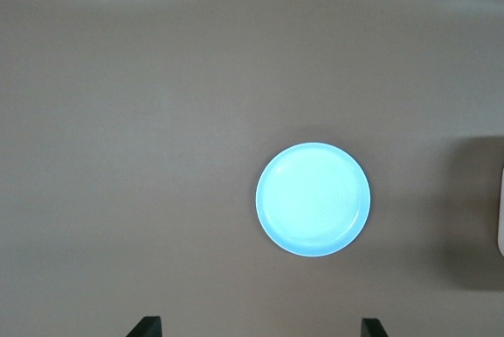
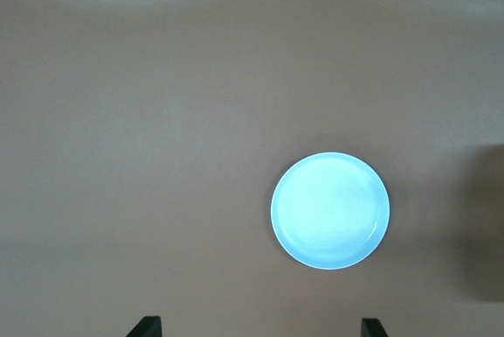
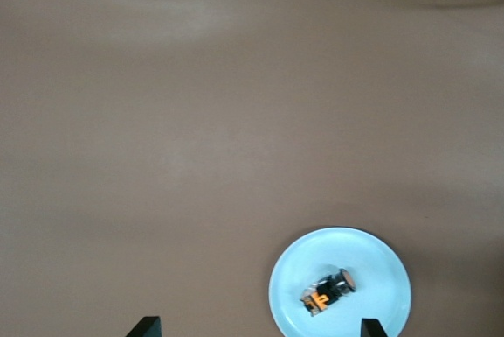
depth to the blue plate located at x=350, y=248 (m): 0.449
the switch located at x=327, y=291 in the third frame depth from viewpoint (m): 0.428
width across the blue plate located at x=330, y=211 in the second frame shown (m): 0.185
